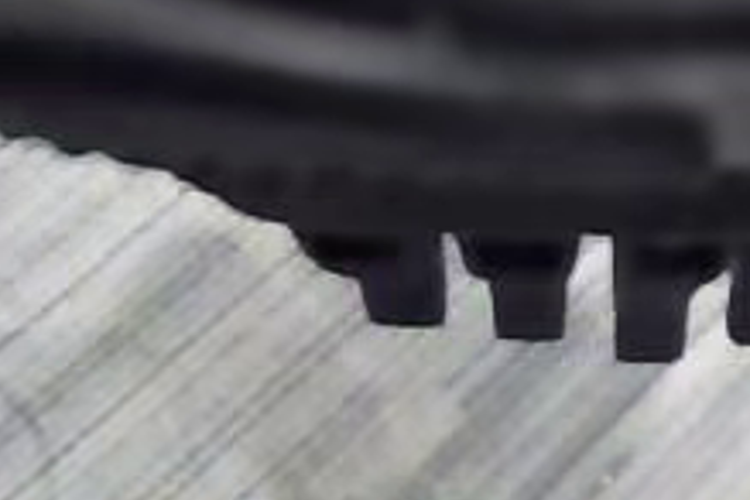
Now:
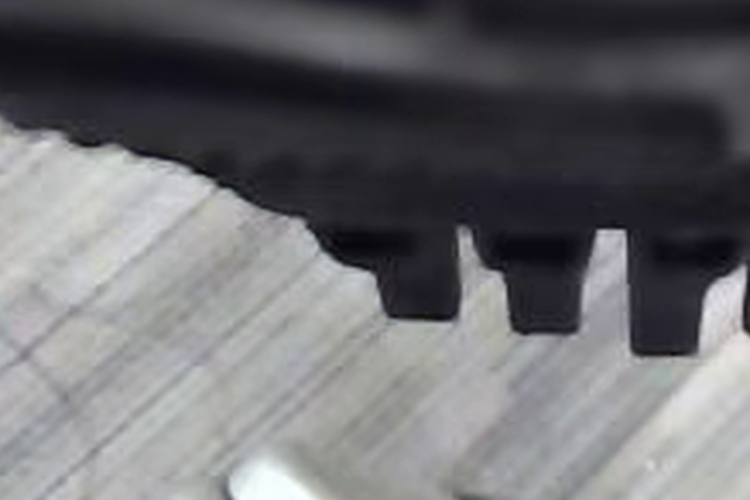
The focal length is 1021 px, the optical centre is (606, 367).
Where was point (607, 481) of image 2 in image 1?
[565, 495]
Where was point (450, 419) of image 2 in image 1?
[403, 436]
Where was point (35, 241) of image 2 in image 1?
out of view
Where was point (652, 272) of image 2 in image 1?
on the gripper
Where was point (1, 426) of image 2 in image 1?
out of view
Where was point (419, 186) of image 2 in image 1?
on the gripper
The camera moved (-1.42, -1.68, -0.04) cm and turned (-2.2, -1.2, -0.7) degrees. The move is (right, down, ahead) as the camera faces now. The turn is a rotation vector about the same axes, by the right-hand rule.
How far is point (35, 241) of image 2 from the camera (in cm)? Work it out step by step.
In image 1: out of view, so can't triangulate
Estimated depth: about 59.2 cm
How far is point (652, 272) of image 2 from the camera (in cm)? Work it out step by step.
In image 1: it moves with the camera, so can't triangulate
Estimated depth: about 11.4 cm
